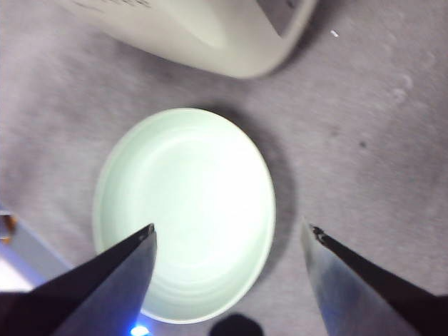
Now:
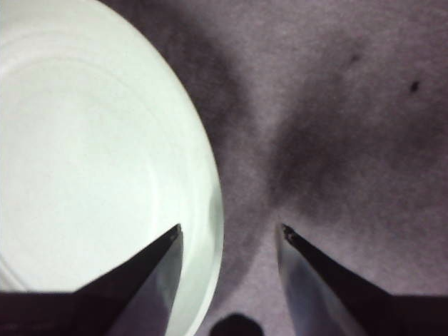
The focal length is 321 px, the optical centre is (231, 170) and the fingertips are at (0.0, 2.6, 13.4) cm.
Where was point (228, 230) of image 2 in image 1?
[276, 223]
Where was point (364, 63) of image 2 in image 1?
[338, 135]
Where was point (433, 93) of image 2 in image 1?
[372, 146]
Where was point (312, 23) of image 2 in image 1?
[313, 119]
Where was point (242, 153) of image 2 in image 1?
[282, 181]
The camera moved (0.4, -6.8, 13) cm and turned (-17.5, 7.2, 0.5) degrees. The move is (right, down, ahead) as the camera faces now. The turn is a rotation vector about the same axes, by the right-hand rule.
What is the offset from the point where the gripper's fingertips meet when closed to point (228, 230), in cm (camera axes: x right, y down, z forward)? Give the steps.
Match in image 1: (276, 223)
Lens distortion: small
Corrected for the turn = (276, 223) rotated by (17.5, -7.2, -0.5) degrees = (235, 124)
Parallax in y = 124 - 230 = -106 px
Pixels from centre = 124 - 170 = -46 px
Depth = (focal length · move down - pixels from centre · move ahead) / parallax = (321 · (-6.8) - (-46) · 13) / (-106) = (-2182.8 - (-598)) / (-106) = -1584.8 / (-106) = 15.0 cm
Right of the camera = (x - centre x) · depth / focal length = (228 - 231) · 15.0 / 321 = -0.1 cm
Down from the camera = (y - centre y) · depth / focal length = (230 - 170) · 15.0 / 321 = 2.8 cm
Offset = (right, down, depth) - fingertips = (-0.1, 2.8, 15.0) - (0.0, 2.6, 13.4) = (-0.1, 0.2, 1.6) cm
If I closed now, would that point be between the fingertips? maybe
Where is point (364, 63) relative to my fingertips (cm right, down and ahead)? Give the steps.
Match in image 1: (338, 135)
Lens distortion: small
Corrected for the turn = (338, 135) rotated by (17.5, -7.2, -0.5) degrees = (301, 31)
Parallax in x = 301 - 364 = -63 px
Pixels from centre = 301 - 231 = 70 px
Depth = (focal length · move right - pixels from centre · move ahead) / parallax = (321 · 0.4 - 70 · 13) / (-63) = (128.4 - 910) / (-63) = -781.6 / (-63) = 12.4 cm
Right of the camera = (x - centre x) · depth / focal length = (364 - 231) · 12.4 / 321 = 5.1 cm
Down from the camera = (y - centre y) · depth / focal length = (63 - 170) · 12.4 / 321 = -4.1 cm
Offset = (right, down, depth) - fingertips = (5.1, -4.1, 12.4) - (0.0, 2.6, 13.4) = (5.1, -6.7, -1.0) cm
If I closed now, would that point be between the fingertips? no
